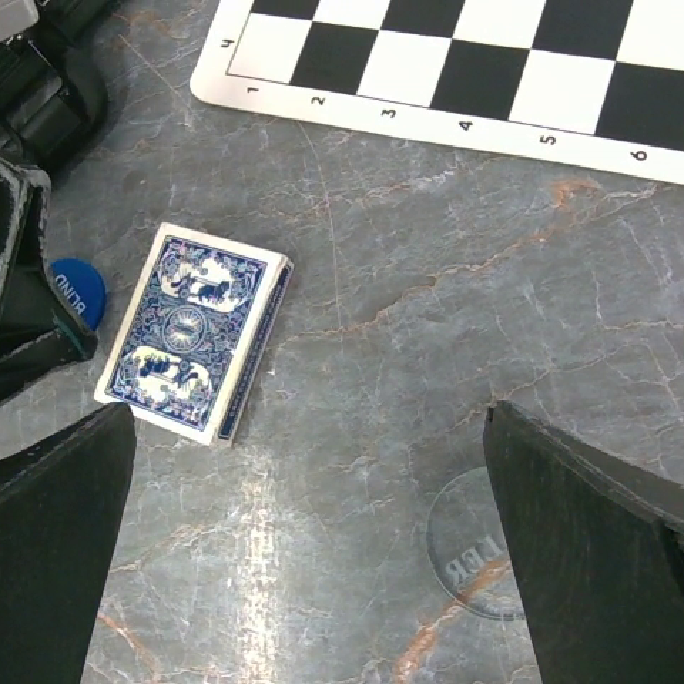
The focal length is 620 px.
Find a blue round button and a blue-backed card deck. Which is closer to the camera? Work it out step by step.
Blue round button: at (76, 277), depth ≈ 31.8 cm
Blue-backed card deck: at (198, 321), depth ≈ 27.6 cm
Depths: 27.6 < 31.8
Answer: blue-backed card deck
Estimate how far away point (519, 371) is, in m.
0.253
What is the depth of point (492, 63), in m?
0.284
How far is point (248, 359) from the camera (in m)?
0.272
